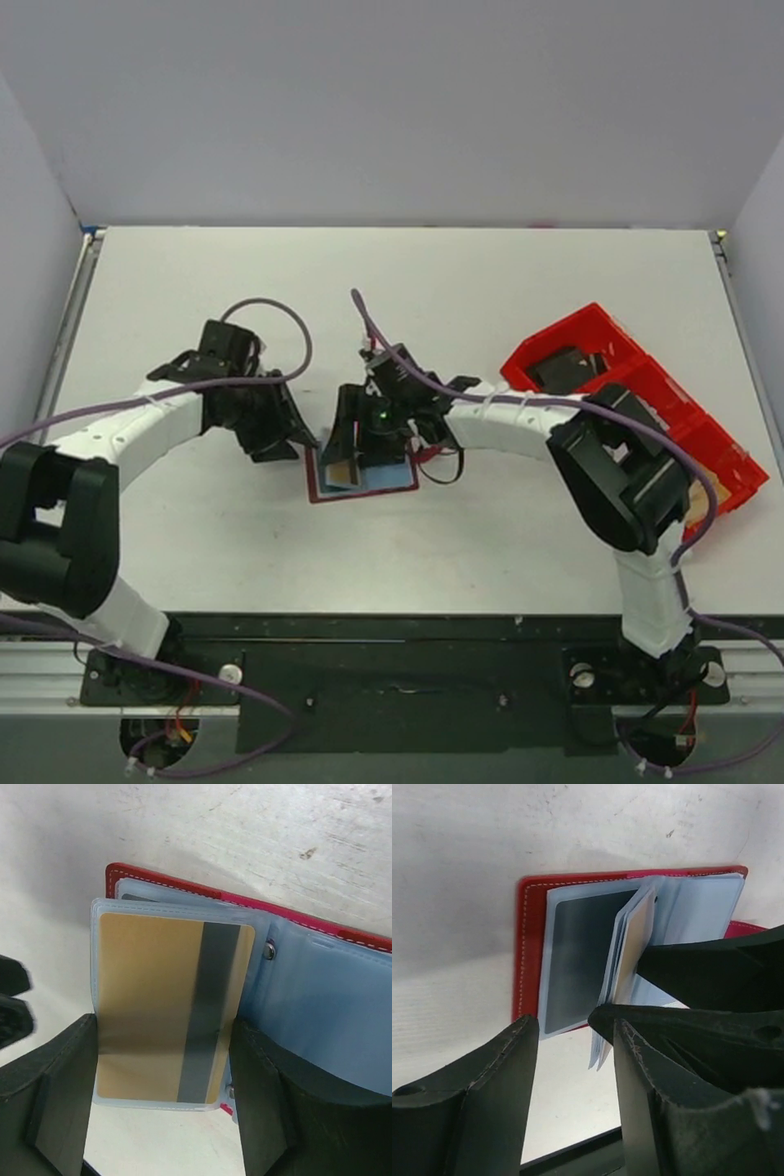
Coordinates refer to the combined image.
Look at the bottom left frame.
Measured from the fingertips, the tan card near 146,1005 is 1.7 cm away.
